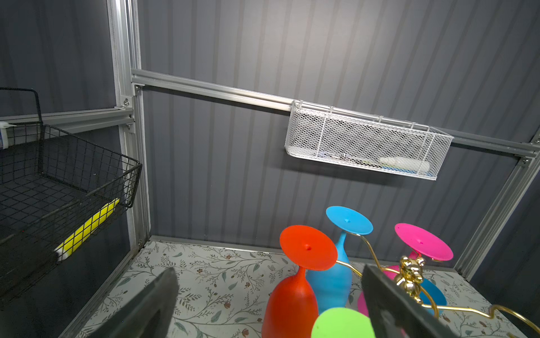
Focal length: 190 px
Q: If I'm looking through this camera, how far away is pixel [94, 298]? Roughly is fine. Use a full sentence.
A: The distance from the camera to pixel [94, 298] is 469 millimeters.
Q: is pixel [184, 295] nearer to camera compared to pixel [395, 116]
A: yes
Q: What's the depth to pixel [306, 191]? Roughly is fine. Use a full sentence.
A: Along the camera's viewing axis, pixel [306, 191] is 628 millimeters out.
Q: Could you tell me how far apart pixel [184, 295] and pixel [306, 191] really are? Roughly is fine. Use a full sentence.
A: From pixel [184, 295] to pixel [306, 191] it is 434 millimeters.
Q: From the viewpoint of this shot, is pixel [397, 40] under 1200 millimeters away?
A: yes
